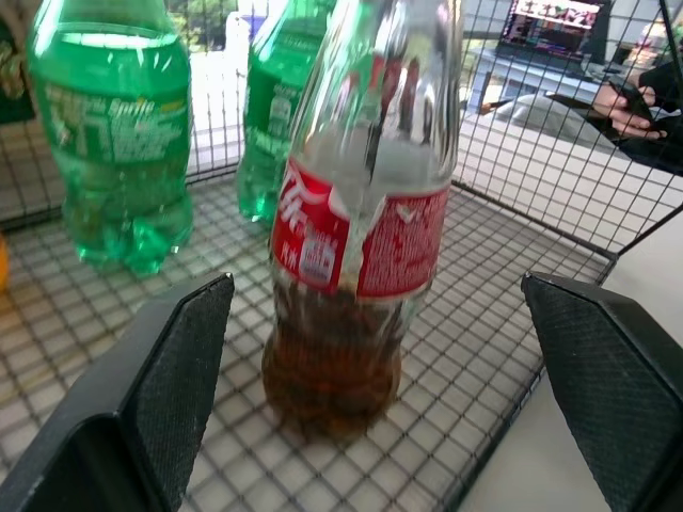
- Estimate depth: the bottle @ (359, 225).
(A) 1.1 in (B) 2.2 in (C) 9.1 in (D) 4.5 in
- (D)
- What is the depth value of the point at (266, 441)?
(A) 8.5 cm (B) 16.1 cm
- (B)
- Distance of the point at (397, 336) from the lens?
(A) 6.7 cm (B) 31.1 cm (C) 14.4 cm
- (C)
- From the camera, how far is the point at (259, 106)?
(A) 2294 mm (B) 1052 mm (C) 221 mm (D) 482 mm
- (C)
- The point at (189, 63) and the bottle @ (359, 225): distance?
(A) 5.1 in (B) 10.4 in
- (A)
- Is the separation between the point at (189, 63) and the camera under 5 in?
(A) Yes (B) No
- (B)
